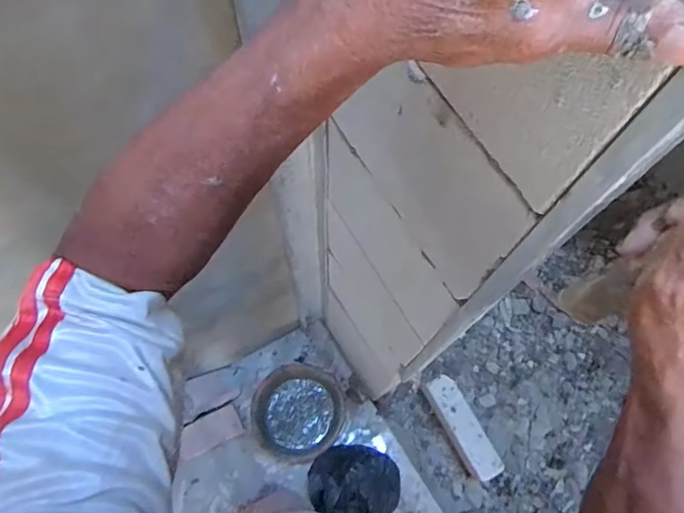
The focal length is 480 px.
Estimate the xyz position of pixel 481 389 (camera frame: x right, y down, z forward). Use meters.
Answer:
(0.448, 0.426, 1.540)

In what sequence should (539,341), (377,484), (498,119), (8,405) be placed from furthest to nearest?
1. (539,341)
2. (377,484)
3. (498,119)
4. (8,405)

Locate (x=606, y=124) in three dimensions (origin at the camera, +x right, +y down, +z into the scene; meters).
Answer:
(0.126, -0.063, 0.229)

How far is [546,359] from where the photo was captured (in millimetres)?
1592

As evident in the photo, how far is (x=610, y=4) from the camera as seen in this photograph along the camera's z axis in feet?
0.56

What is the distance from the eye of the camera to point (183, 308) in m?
0.97

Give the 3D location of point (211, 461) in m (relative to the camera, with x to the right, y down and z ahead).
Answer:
(-0.358, 0.563, 1.335)

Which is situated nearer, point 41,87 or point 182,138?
point 182,138

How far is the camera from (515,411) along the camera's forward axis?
60.93 inches

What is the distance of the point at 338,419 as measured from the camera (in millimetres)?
1292

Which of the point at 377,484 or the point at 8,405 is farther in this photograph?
the point at 377,484

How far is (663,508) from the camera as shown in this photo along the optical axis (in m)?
0.31

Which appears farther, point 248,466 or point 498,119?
point 248,466

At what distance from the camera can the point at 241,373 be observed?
143.4 centimetres

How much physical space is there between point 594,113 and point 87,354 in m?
0.28

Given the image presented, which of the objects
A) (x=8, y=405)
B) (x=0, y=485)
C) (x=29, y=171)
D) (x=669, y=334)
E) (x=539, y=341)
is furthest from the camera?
(x=539, y=341)

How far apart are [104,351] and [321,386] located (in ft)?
3.73

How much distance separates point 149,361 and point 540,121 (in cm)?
25.0

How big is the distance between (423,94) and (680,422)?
0.897 ft

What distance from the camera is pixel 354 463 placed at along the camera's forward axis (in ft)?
4.17

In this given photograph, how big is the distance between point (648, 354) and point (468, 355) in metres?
1.34

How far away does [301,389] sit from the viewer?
4.371 ft

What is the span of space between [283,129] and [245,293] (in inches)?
33.86
